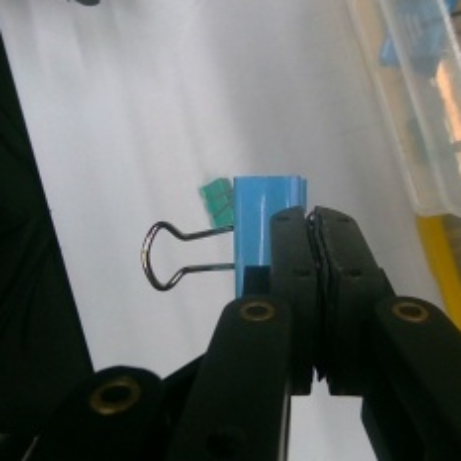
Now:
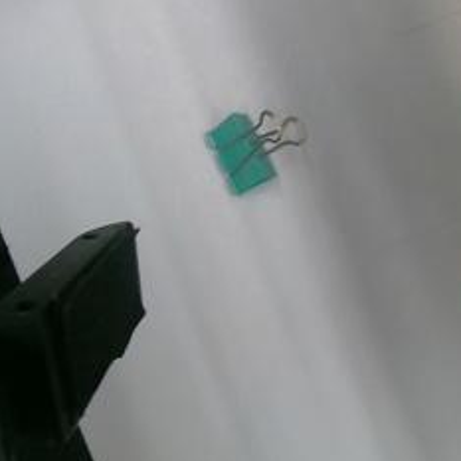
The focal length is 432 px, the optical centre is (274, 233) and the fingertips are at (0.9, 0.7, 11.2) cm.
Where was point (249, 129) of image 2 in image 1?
[228, 189]
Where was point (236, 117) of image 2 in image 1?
[220, 181]
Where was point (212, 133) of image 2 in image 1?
[204, 188]
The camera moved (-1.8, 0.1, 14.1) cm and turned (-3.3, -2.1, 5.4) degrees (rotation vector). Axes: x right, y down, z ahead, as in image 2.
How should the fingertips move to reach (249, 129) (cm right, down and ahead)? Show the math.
Match in image 1: (228, 189)
Lens distortion: small
With the camera's turn undone = (228, 189) rotated by (3.3, 2.1, -5.4) degrees = (239, 168)
Parallax in y = 168 - 129 = 39 px
Pixels from centre = 168 - 233 = -65 px
Depth = (focal length * move down - pixels from centre * move ahead) / parallax = (432 * 0.1 - (-65) * 14.1) / 39 = (43.2 - (-916.5)) / 39 = 959.7 / 39 = 24.6 cm
Right of the camera = (x - centre x) * depth / focal length = (249 - 274) * 24.6 / 432 = -1.4 cm
Down from the camera = (y - centre y) * depth / focal length = (129 - 233) * 24.6 / 432 = -5.9 cm
Offset = (right, down, depth) - fingertips = (-1.4, -5.9, 24.6) - (0.9, 0.7, 11.2) = (-2.3, -6.6, 13.4) cm
Between the fingers? no
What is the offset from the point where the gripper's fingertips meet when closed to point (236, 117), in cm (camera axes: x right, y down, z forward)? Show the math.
Match in image 1: (220, 181)
Lens distortion: small
With the camera's turn undone = (220, 181) rotated by (3.3, 2.1, -5.4) degrees = (230, 160)
Parallax in y = 160 - 117 = 43 px
Pixels from centre = 160 - 233 = -73 px
Depth = (focal length * move down - pixels from centre * move ahead) / parallax = (432 * 0.1 - (-73) * 14.1) / 43 = (43.2 - (-1029.3)) / 43 = 1072.5 / 43 = 24.9 cm
Right of the camera = (x - centre x) * depth / focal length = (236 - 274) * 24.9 / 432 = -2.2 cm
Down from the camera = (y - centre y) * depth / focal length = (117 - 233) * 24.9 / 432 = -6.7 cm
Offset = (right, down, depth) - fingertips = (-2.2, -6.7, 24.9) - (0.9, 0.7, 11.2) = (-3.1, -7.4, 13.7) cm
Between the fingers? no
